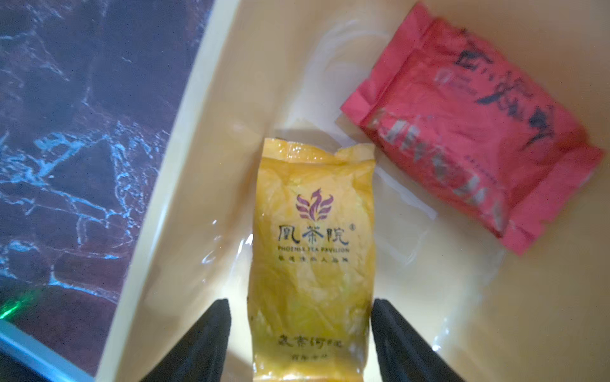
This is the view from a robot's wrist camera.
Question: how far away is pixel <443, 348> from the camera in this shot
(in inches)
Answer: 4.9 inches

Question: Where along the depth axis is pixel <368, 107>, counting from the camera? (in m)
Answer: 0.096 meters

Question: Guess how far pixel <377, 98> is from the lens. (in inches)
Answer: 3.8 inches

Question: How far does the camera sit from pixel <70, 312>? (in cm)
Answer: 14.0 centimeters

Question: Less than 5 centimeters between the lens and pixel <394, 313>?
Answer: no

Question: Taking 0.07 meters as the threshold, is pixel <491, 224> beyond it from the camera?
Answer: yes

